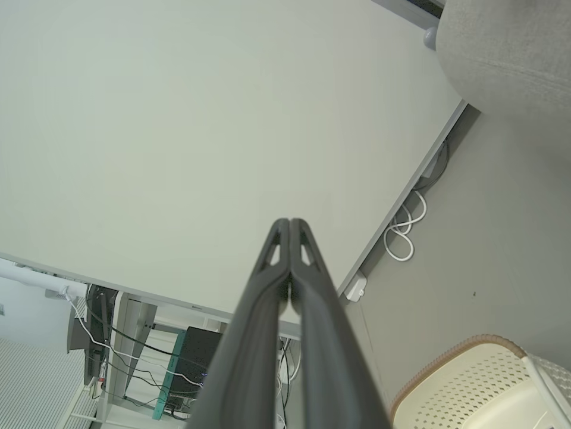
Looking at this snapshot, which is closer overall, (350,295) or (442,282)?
(442,282)

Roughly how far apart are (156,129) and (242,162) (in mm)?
211

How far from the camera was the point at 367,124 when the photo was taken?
2.267 feet

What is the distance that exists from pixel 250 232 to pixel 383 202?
0.39m

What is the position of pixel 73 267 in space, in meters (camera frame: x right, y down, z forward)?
(-0.647, 0.163, 0.883)

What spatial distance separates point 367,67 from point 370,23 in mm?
83

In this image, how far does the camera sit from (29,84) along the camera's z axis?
615 mm

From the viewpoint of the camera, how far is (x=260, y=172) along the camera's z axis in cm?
74.5

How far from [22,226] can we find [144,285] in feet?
1.20

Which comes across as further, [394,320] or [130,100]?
[394,320]

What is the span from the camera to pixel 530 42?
0.21 metres

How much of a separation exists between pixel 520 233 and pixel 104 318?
1.30 m

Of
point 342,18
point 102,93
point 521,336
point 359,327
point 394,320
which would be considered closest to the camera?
point 521,336

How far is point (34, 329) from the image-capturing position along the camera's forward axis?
3.454ft

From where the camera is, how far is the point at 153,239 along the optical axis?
84.2 cm

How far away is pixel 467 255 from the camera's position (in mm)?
618

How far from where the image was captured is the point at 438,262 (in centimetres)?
69.1

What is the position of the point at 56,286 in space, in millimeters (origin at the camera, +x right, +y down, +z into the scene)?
(-767, 240, 963)

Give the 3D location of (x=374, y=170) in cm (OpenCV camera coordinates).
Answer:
(23.2, -11.5, 75.2)

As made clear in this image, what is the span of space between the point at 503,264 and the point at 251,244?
2.004 ft

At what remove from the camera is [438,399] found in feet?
1.54

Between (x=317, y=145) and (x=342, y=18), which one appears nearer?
(x=342, y=18)

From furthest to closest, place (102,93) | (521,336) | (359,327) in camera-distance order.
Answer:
(359,327), (102,93), (521,336)
